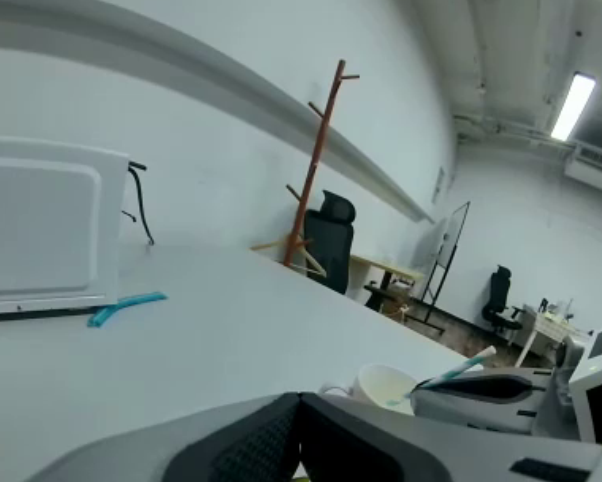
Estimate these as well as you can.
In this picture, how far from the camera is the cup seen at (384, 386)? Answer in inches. The depth of the cup seen at (384, 386) is 8.2 inches.
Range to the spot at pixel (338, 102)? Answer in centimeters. In this image, the depth of the spot at pixel (338, 102) is roughly 126.8 centimeters.
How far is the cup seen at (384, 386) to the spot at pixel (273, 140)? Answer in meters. Straight-line distance, the cup seen at (384, 386) to the spot at pixel (273, 140): 1.217 meters.
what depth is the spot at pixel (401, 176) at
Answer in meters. The spot at pixel (401, 176) sits 2.177 meters from the camera.
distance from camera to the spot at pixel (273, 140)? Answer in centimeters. The camera sees the spot at pixel (273, 140) at a depth of 120.3 centimeters.
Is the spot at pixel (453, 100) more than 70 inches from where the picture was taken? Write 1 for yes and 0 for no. 1
